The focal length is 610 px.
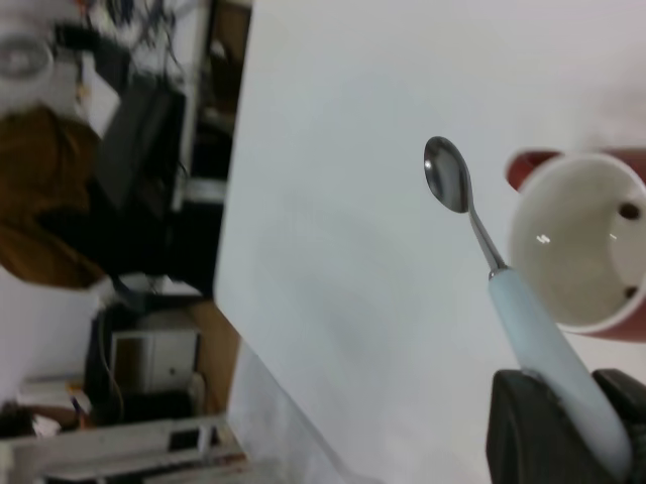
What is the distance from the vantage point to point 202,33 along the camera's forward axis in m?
1.188

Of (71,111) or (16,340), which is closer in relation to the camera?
(71,111)

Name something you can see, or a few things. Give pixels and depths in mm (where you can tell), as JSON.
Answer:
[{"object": "red cup", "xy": [580, 242], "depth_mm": 302}, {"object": "blue spoon", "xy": [525, 323]}]

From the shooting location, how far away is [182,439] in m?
1.567

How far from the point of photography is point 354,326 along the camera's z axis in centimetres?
57.3

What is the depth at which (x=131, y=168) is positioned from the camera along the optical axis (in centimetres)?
123.4

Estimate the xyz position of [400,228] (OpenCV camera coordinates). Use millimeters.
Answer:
(68, -17, 515)

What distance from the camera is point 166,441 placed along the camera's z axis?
5.041 feet

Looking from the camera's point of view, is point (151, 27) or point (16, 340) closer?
point (151, 27)

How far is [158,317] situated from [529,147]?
2768 millimetres

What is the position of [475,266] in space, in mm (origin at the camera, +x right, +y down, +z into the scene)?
(113, 13, 441)

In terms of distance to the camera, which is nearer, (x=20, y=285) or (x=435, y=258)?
(x=435, y=258)

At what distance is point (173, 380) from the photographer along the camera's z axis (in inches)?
119.44

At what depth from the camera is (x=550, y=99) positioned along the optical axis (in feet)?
1.265

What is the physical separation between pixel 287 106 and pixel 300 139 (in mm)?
54

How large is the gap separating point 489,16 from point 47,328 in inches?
117.69

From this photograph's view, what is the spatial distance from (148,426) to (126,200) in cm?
63.6

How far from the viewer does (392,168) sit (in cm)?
52.5
